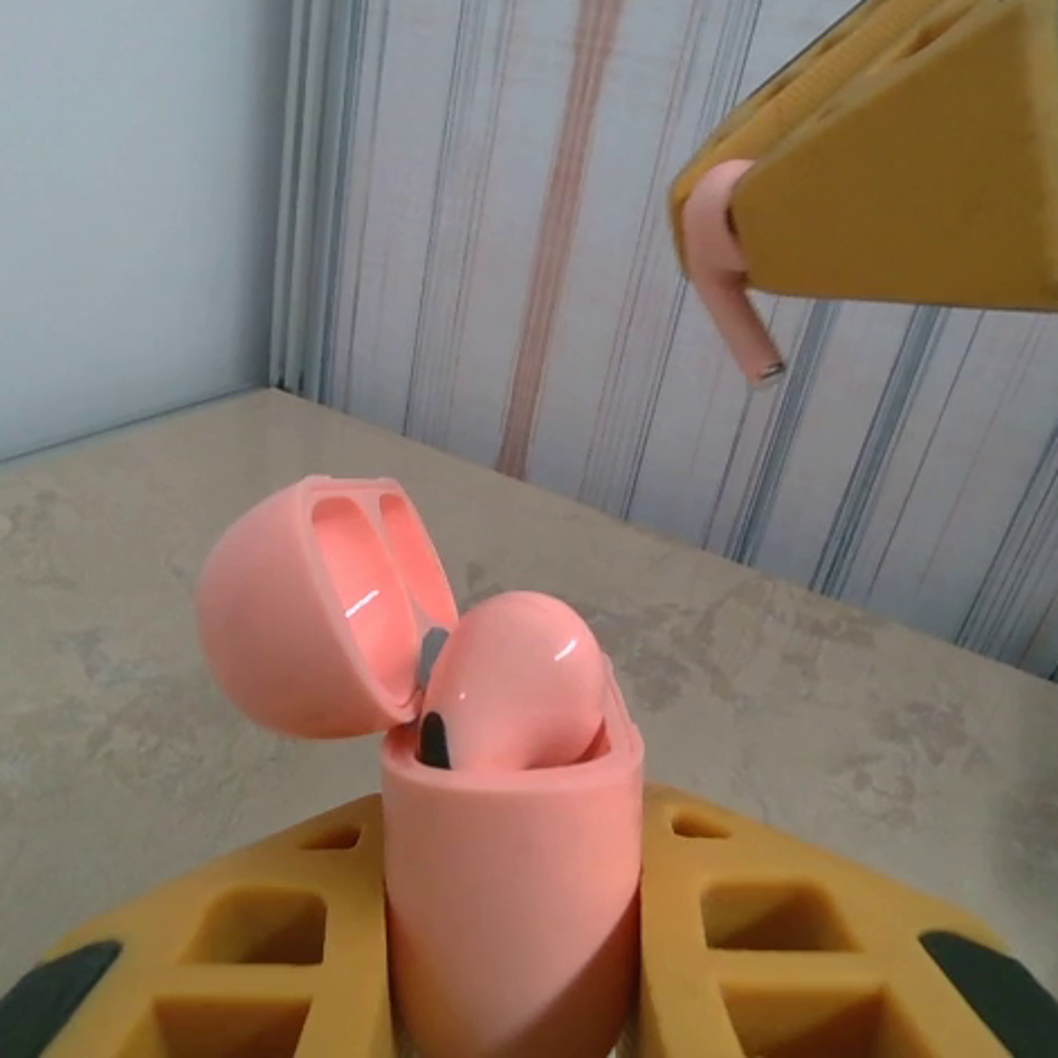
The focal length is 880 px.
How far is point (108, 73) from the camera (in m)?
0.67
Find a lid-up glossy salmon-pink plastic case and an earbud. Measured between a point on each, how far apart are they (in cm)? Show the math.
Lid-up glossy salmon-pink plastic case: at (508, 865), depth ≈ 6.2 cm
Earbud: at (515, 697), depth ≈ 6.9 cm
Offset across the image ≈ 1.0 cm
Depth offset = 6.9 − 6.2 = 0.7 cm
Total distance = √(offset across the image² + depth offset²) = √(1.0² + 0.7²) = 1.2 cm
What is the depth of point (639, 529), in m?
0.70
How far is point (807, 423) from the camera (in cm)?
68.9
